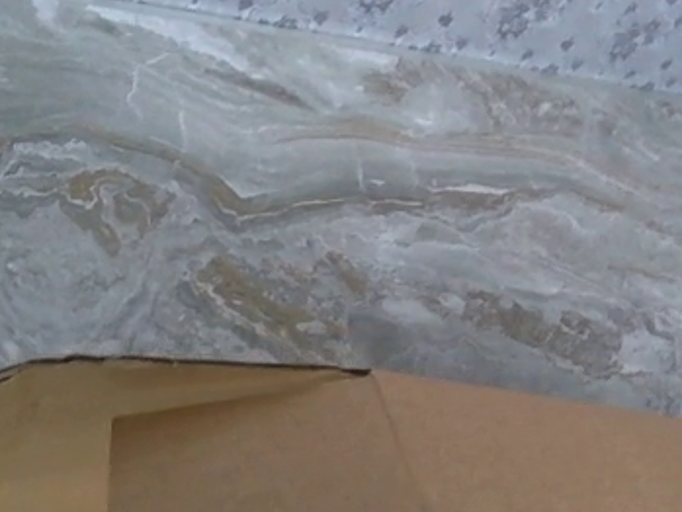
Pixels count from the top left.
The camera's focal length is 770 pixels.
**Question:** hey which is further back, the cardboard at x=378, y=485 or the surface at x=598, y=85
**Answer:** the surface at x=598, y=85

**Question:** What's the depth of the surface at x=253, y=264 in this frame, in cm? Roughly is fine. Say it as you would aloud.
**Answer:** forty-two centimetres

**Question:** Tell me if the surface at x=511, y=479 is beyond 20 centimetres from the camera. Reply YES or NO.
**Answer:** NO

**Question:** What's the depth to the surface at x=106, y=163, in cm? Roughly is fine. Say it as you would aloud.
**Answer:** forty-one centimetres

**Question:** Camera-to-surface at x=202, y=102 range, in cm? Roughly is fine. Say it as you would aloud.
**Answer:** forty-six centimetres

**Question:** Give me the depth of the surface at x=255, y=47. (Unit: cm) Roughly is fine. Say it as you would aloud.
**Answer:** fifty centimetres

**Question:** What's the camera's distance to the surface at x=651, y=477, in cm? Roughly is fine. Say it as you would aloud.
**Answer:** sixteen centimetres

